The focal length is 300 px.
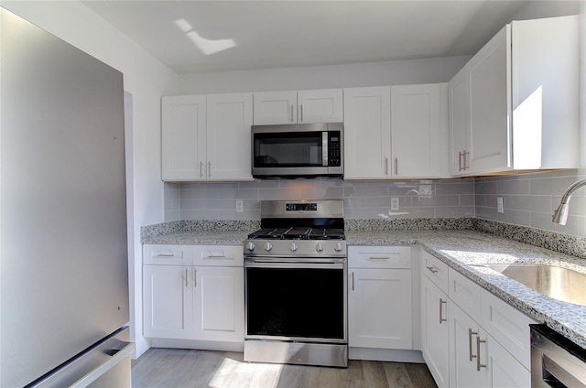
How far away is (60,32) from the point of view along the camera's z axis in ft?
5.45

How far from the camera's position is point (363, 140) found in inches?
94.1

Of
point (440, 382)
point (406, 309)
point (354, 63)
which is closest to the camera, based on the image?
point (440, 382)

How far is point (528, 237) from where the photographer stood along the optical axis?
6.01 ft

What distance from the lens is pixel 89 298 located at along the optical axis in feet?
2.86

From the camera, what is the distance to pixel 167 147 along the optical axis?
2588mm

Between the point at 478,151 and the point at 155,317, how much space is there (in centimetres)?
254

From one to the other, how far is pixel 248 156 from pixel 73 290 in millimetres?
1781

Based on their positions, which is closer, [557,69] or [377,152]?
[557,69]

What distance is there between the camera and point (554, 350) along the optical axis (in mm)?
790

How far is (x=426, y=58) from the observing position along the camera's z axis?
2.58 meters

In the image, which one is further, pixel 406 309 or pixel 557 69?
pixel 406 309

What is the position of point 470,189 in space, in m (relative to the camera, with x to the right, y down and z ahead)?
(1.53, -0.04, 2.59)

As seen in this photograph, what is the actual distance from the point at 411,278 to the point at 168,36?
2455 millimetres

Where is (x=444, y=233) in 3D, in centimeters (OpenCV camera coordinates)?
(119, 31, 234)

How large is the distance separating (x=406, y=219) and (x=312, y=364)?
1.40 m

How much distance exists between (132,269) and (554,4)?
309 centimetres

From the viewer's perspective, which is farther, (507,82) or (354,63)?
(354,63)

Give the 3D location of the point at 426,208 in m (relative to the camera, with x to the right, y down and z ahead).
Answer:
(1.17, 0.12, 2.62)

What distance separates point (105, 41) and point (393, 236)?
2.41 metres

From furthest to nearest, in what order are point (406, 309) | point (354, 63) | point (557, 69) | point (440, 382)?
1. point (354, 63)
2. point (406, 309)
3. point (440, 382)
4. point (557, 69)

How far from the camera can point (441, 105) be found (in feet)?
7.54

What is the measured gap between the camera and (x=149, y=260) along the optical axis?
90.7 inches
